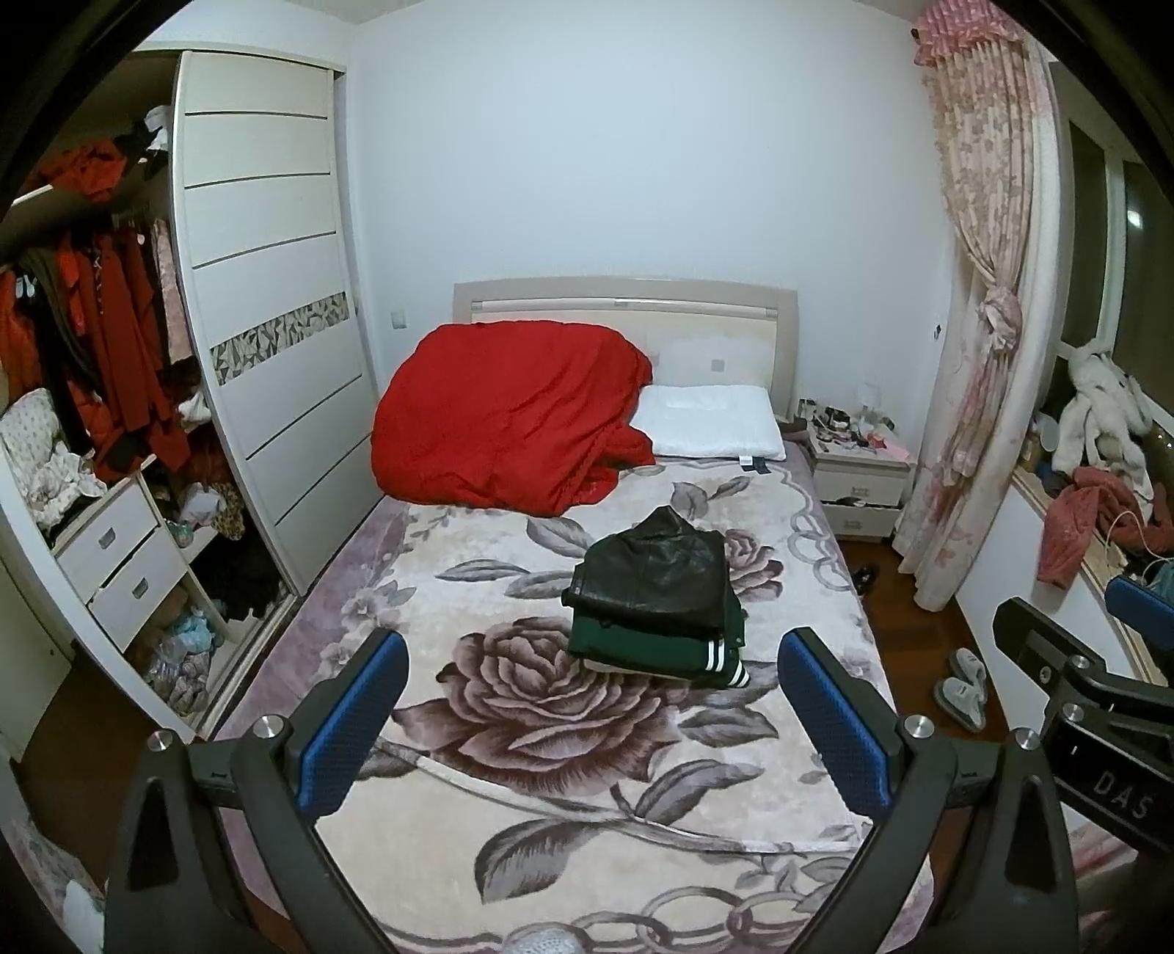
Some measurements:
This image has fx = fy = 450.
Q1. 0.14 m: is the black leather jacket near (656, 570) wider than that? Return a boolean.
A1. True

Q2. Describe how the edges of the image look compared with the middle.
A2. The corners are dark and the edges are curved by wide-angle distortion, while the middle is clear and well lit.

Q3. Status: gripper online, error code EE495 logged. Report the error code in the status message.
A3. Error code EE495

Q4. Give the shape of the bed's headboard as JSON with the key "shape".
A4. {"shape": "wide rectangle with a gently curved top"}

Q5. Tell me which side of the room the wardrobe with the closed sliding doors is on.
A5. The wardrobe is on the left, but it is partly open, with clothes visible inside.

